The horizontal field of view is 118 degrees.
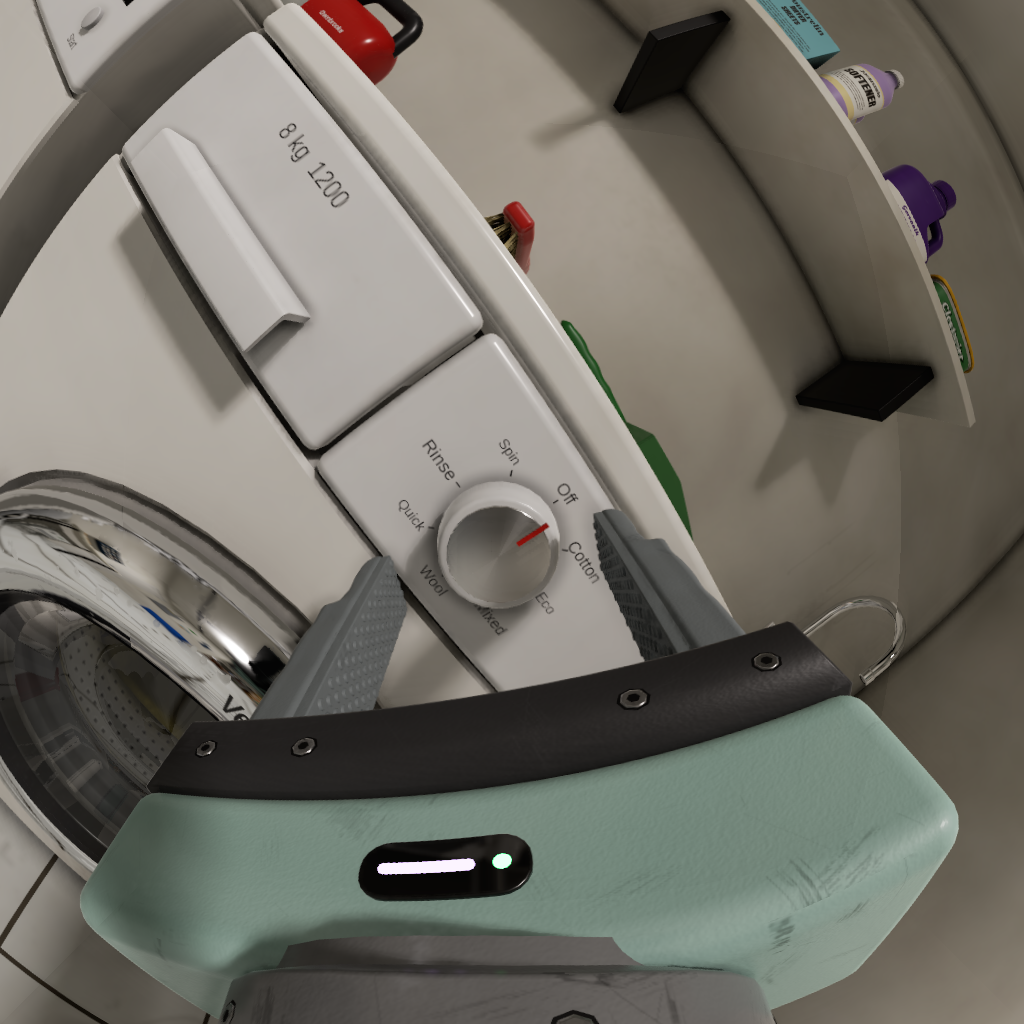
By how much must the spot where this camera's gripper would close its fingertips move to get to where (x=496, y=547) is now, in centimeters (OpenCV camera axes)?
(0.0, -0.5, 1.0)

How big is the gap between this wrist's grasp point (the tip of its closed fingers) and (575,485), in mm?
51

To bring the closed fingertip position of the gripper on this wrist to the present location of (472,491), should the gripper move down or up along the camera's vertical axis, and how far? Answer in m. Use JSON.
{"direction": "up", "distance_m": 0.028}

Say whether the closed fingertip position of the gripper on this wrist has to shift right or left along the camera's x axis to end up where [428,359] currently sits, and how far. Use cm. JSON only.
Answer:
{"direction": "left", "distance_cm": 2.8}

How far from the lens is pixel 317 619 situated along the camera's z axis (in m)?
0.138

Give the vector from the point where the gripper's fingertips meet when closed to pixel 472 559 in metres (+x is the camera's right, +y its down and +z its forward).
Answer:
(-0.010, 0.000, 0.011)

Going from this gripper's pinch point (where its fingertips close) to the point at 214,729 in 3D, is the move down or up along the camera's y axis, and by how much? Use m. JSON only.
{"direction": "down", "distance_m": 0.020}

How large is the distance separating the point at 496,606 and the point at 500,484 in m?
0.050

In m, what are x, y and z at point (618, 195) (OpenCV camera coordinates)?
(0.172, -0.510, 0.674)

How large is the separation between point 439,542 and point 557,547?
0.154ft

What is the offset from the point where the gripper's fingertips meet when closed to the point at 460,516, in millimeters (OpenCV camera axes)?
(-14, -18, 7)

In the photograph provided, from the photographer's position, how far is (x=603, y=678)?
0.071m

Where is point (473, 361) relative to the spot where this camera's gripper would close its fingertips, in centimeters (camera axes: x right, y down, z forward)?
(-1.0, -8.0, 0.9)

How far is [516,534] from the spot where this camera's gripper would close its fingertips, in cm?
1.5

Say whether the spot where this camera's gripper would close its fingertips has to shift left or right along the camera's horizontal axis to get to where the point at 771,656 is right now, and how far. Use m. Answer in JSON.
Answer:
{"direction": "right", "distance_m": 0.044}

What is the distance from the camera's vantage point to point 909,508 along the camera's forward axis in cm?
84.1

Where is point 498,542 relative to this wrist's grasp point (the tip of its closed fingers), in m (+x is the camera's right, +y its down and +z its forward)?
(0.000, -0.007, 0.009)

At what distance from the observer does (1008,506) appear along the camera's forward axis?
851 millimetres

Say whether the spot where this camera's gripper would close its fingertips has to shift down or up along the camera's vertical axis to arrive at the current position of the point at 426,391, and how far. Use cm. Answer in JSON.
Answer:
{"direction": "up", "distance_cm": 6.9}
